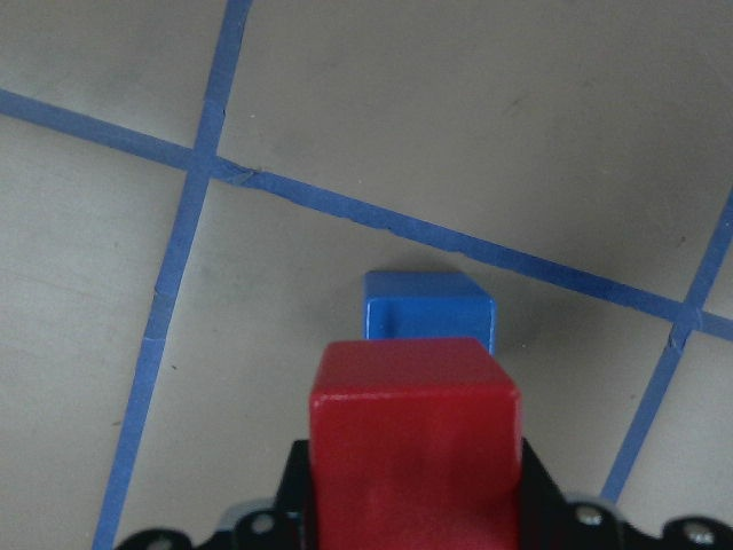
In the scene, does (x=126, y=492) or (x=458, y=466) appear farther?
(x=126, y=492)

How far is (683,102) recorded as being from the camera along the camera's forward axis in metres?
0.234

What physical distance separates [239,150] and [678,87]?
19.4 centimetres

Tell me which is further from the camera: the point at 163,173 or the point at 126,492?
the point at 126,492

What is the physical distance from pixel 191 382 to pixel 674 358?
0.762 ft

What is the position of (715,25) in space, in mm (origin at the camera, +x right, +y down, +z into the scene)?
(150, -108, 229)

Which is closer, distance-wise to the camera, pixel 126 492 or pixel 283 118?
pixel 283 118

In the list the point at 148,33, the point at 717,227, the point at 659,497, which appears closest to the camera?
the point at 148,33

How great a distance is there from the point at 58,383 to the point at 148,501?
0.073m

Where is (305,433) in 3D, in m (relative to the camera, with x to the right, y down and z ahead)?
(-0.031, 0.077, 0.259)

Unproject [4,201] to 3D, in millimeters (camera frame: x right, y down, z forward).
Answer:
(-160, -32, 232)

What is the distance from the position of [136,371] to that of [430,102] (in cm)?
18.2

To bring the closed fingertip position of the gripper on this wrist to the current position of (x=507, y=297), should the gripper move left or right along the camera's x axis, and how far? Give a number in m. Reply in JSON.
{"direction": "right", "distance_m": 0.053}

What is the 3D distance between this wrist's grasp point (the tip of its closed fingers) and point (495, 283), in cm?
11.3

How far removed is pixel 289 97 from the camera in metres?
0.228

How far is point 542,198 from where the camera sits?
0.241m

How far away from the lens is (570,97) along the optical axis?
23.2 cm

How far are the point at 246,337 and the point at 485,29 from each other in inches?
6.77

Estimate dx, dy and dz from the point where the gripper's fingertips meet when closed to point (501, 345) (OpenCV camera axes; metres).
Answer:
(0.051, -0.024, 0.094)

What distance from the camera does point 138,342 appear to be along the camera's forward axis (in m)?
0.247

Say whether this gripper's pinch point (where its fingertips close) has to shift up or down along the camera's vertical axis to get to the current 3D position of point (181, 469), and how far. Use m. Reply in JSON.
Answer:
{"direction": "down", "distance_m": 0.037}

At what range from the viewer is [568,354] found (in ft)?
0.840

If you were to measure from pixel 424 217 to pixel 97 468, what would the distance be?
0.199 meters

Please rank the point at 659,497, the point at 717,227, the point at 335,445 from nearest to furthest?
the point at 335,445, the point at 717,227, the point at 659,497

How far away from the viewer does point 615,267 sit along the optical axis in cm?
24.8

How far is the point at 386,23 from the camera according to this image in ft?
0.735

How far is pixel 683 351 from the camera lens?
0.258 meters
